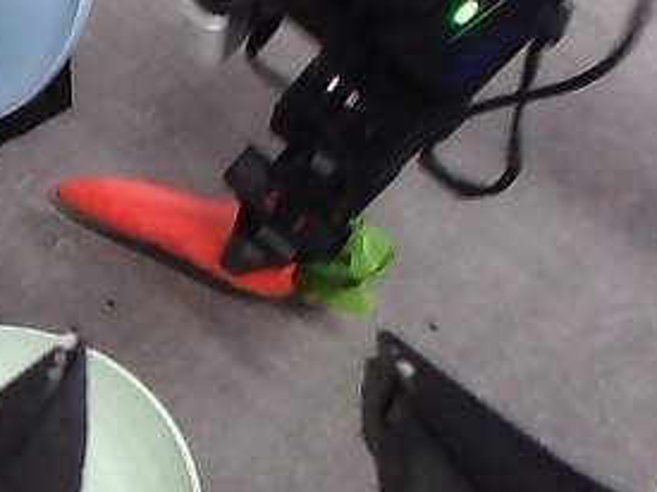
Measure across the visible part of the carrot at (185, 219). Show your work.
True size ≈ 3.5 cm
Opposite edges: (170, 255), (196, 194)
Size in pixels = √((196 - 170)² + (255 - 194)²) = 66 px
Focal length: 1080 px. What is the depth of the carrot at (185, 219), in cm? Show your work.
Distance = focal length · true size / size in pixels = 1080 · 3.5 / 66 = 57.3 cm
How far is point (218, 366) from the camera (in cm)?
52.7
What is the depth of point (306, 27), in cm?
42.0
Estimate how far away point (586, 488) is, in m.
0.092
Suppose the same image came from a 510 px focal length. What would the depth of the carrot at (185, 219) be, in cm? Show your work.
Distance = focal length · true size / size in pixels = 510 · 3.5 / 66 = 27.0 cm
